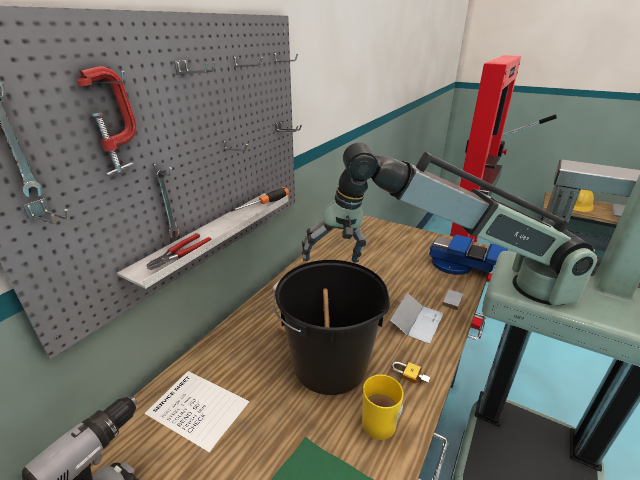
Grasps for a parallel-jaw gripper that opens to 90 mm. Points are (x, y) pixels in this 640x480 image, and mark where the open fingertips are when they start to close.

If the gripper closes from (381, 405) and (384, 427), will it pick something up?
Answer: Yes

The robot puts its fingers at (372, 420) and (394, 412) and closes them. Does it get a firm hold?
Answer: No

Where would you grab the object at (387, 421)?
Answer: [[360, 406], [401, 415]]

